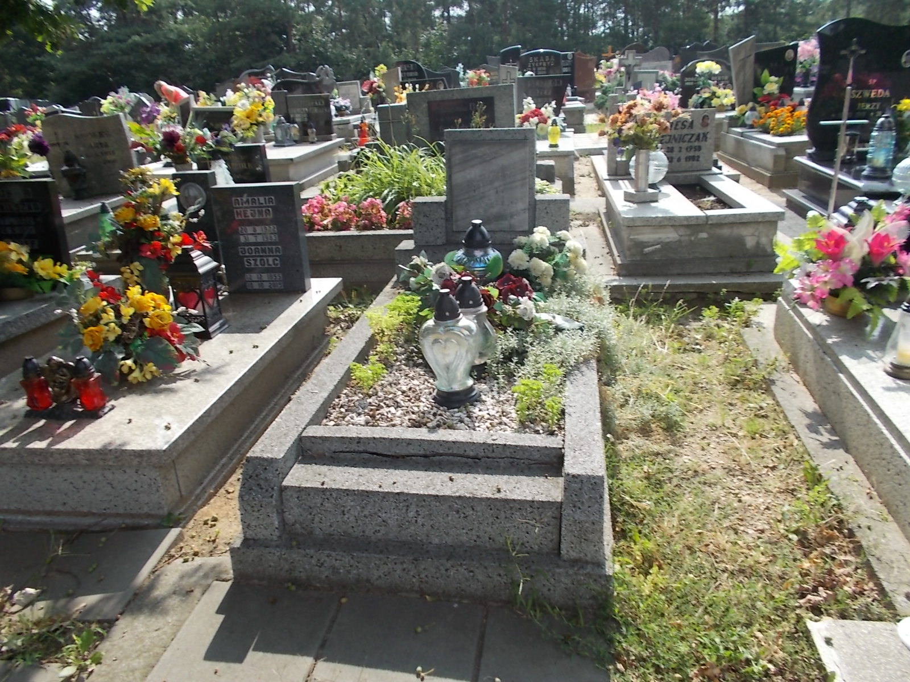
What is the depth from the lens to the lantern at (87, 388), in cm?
220.4
